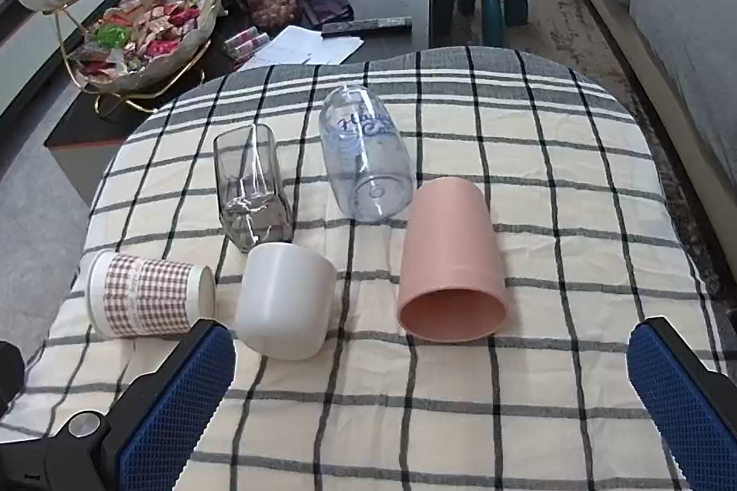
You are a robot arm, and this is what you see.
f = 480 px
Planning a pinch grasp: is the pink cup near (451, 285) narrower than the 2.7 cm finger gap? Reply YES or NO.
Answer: NO.
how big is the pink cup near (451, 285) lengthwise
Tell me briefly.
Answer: The actual length of the pink cup near (451, 285) is close to 12.1 cm.
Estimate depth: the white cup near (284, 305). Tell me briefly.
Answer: Relative to the camera, the white cup near (284, 305) sits at a depth of 29.3 cm.
